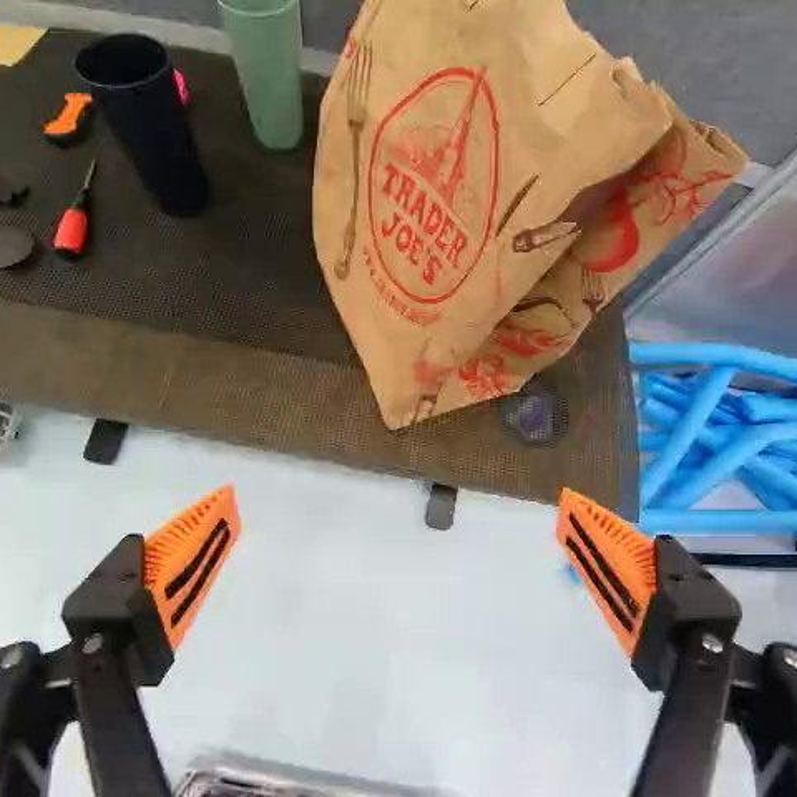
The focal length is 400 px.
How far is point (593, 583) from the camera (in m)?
0.149
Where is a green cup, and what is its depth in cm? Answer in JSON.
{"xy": [263, 68], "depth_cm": 47.0}
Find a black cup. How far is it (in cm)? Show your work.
Pixel: (146, 125)
Opposite edges: (119, 142), (186, 105)
Size in the image = √((186 - 119)² + (142 - 105)²) = 77 px
Physical size ≈ 8.1 cm
Depth = focal length · physical size / size in the image = 400 · 8.1 / 77 = 42.1 cm
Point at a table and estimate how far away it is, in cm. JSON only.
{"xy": [234, 391], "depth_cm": 44.3}
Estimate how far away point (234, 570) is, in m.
0.968
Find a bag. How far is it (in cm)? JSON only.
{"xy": [425, 233], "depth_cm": 36.4}
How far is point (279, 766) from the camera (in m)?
0.844
